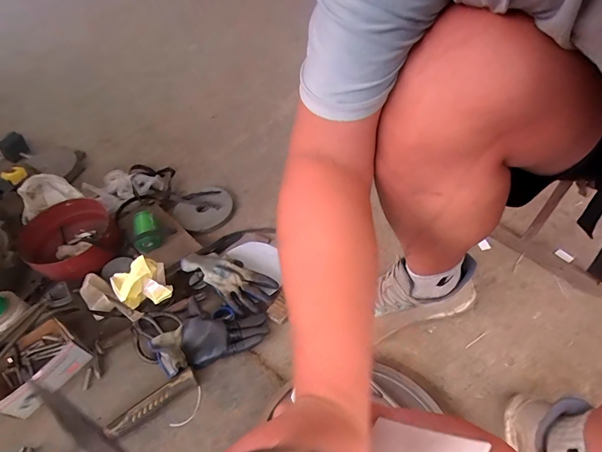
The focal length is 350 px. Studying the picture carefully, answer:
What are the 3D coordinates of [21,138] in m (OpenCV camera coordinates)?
(-1.123, -0.352, 1.398)

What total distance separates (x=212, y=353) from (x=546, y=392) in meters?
0.594

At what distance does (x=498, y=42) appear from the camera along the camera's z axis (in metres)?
0.232

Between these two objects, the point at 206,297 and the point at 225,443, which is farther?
the point at 206,297

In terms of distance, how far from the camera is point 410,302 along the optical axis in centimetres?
60.2

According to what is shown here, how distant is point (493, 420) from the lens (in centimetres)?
56.8

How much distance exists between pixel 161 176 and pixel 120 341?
566 millimetres

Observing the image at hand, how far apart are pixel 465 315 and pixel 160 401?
23.69 inches

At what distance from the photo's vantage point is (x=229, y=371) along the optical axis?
0.668 m

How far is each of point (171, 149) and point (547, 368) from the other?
1.276 metres

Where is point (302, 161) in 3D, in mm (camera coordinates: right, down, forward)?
(2, -61, 333)

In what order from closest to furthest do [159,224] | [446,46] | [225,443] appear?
[446,46] < [225,443] < [159,224]

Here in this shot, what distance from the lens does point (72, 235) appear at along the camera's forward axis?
972 mm

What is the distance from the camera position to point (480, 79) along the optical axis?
9.57 inches

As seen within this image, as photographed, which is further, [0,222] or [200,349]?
[0,222]

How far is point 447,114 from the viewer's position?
0.262 metres

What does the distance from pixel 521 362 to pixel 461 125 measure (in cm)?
55.9

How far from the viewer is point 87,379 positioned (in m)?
0.687

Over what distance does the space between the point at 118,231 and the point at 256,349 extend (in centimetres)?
46.1

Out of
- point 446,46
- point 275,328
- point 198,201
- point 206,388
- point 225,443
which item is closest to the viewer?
point 446,46

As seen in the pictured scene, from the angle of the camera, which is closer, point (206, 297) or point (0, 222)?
point (206, 297)

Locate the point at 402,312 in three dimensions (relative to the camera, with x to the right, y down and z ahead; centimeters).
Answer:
(18.1, 15.4, 61.8)

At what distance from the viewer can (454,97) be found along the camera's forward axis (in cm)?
25.3
